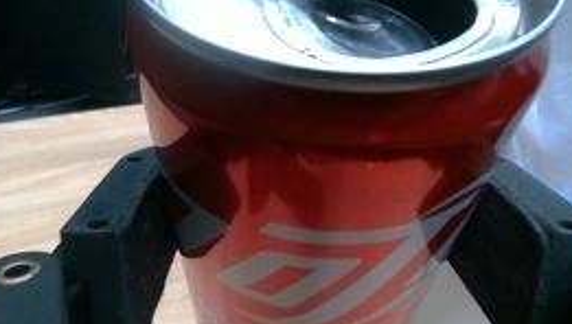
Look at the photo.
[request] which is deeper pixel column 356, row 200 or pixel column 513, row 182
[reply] pixel column 513, row 182
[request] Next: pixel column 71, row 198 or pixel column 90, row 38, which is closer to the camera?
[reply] pixel column 71, row 198
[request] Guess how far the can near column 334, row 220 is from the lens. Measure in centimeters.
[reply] 6.4 cm
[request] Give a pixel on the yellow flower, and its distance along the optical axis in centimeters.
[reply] not visible
